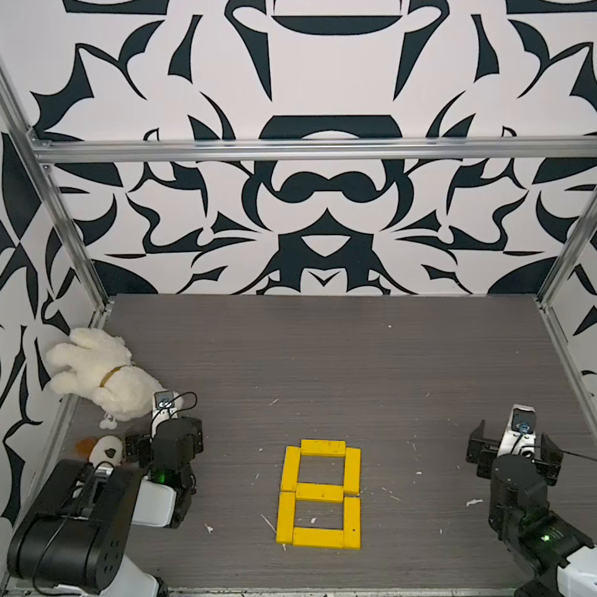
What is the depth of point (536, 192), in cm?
105.1
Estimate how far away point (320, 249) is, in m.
1.17
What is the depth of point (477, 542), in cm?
84.5
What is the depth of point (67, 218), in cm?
106.2
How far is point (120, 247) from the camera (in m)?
1.15
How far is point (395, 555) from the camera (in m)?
0.84
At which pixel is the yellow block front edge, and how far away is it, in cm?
(306, 538), 84.5 cm
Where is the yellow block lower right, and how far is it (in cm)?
(352, 509), 87.7 cm
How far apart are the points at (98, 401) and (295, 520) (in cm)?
44.8
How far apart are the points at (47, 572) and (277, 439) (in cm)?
56.6
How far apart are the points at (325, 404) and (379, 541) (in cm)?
30.2
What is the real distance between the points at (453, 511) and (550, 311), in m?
0.68
